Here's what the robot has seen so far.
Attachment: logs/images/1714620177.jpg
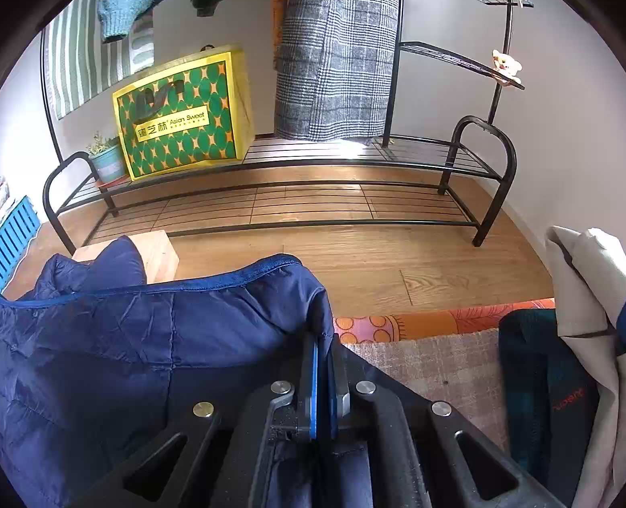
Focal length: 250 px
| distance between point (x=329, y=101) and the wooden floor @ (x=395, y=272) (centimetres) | 42 |
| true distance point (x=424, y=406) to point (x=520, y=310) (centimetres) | 13 |
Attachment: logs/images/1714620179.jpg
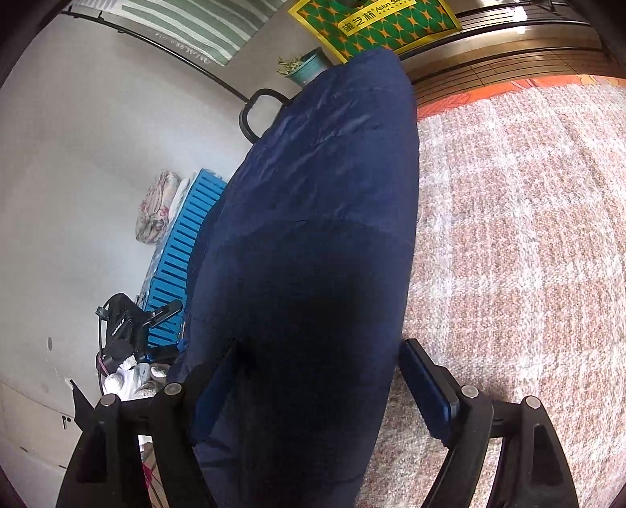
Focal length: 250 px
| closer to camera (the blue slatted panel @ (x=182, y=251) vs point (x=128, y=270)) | blue slatted panel @ (x=182, y=251) |
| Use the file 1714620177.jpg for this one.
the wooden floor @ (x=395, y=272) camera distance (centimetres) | 59 |
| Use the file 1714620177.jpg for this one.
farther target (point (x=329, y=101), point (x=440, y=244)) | point (x=440, y=244) |
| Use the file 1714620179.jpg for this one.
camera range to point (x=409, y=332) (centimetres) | 11 |
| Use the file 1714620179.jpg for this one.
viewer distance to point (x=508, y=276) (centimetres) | 8 |
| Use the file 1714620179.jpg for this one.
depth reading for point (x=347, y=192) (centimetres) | 12 |
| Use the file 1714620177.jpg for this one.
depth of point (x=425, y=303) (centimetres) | 52 |
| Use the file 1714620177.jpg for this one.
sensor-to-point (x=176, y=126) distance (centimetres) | 42 |
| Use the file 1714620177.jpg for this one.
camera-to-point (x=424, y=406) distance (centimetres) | 6 |
